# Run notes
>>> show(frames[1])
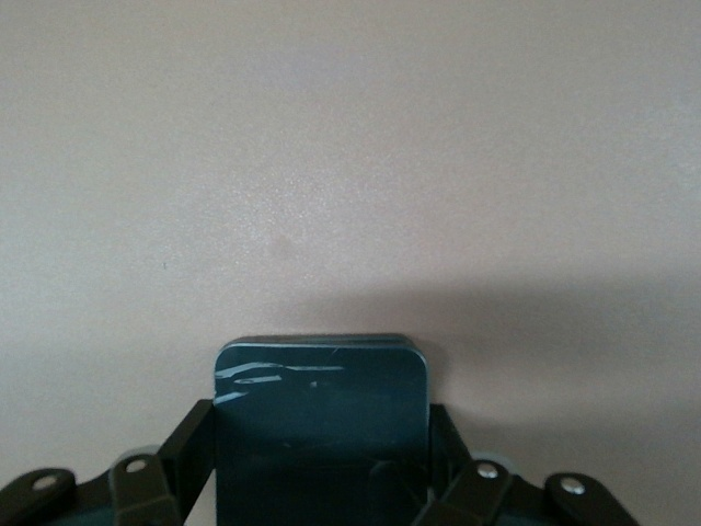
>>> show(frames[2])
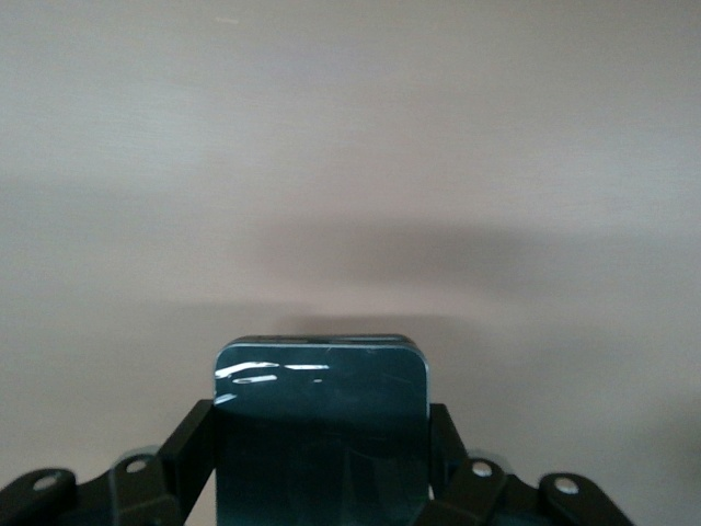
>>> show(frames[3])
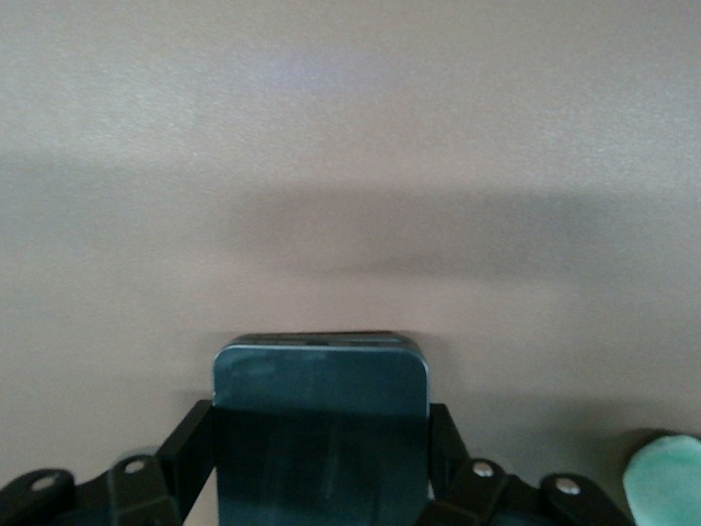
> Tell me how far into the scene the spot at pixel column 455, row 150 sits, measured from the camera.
14.1 cm.
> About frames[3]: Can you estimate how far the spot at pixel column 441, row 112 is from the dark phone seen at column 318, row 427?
11.2 cm.
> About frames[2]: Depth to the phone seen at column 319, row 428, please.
14.1 cm.
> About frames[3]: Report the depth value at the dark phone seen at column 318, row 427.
14.2 cm.
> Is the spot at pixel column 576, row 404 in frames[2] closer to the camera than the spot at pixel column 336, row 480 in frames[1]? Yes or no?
No.
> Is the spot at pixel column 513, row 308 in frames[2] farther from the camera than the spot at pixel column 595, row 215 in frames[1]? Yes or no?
Yes.
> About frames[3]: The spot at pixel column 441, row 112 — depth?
13.8 cm.
